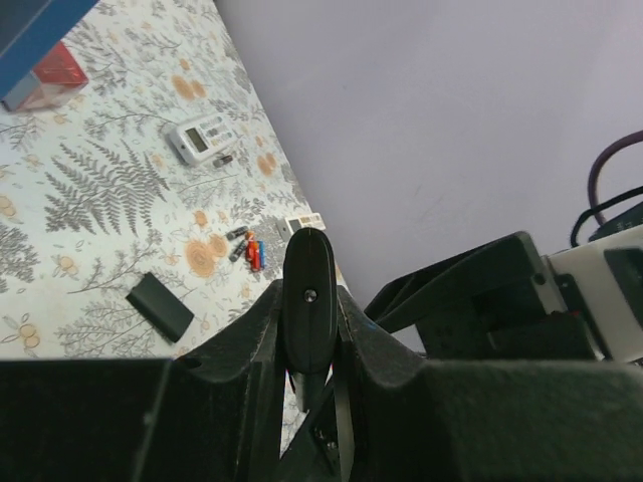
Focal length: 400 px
distance from camera to the spot at (447, 173)? -> about 730mm
Identify whichever of the spot at (274, 140) and the spot at (231, 238) lies farther from the camera. -> the spot at (274, 140)
which is nearer, the spot at (300, 325) or the spot at (285, 187) -> the spot at (300, 325)
Estimate the camera's range to the spot at (516, 205). -> about 701mm
